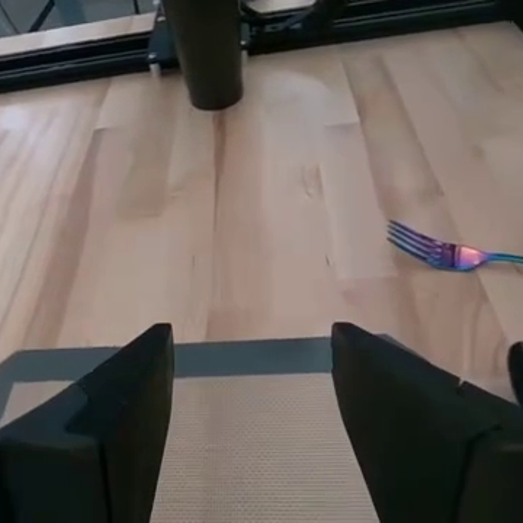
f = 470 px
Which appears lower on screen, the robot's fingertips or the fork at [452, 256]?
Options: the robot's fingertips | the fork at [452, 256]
the robot's fingertips
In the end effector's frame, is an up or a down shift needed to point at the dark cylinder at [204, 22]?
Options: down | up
up
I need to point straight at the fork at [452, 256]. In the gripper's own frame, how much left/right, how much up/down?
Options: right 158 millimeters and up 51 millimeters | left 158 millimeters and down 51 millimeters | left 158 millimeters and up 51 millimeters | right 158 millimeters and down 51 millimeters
right 158 millimeters and down 51 millimeters
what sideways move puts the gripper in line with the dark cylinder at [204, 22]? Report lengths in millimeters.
Left 20 millimeters
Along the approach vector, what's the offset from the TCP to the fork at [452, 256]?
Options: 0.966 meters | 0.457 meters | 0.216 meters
0.216 meters
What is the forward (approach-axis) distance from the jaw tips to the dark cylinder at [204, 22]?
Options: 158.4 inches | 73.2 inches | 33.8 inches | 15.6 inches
15.6 inches
